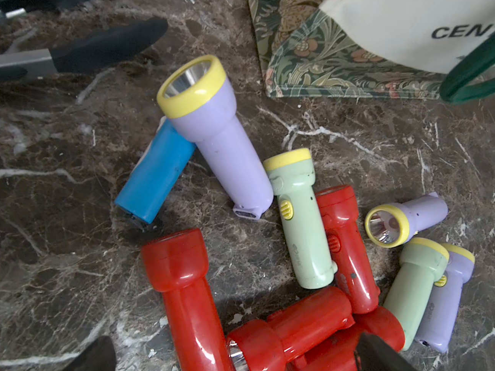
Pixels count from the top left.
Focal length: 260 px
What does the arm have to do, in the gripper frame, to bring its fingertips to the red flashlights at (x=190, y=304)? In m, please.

Using the gripper's own axes, the move from the fingertips to the red flashlights at (x=190, y=304) is 0.032 m to the left, 0.051 m down and 0.068 m forward.

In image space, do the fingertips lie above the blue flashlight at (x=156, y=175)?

No.

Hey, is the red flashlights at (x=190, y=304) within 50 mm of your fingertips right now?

No

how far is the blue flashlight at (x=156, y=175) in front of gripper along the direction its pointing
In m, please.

The along-axis distance from the fingertips to the blue flashlight at (x=156, y=175) works out to 0.107 m.

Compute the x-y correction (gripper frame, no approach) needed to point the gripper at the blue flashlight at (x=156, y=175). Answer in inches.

The sideways and vertical offset from the gripper's axis to the blue flashlight at (x=156, y=175) is 2.2 in to the left and 1.0 in up.

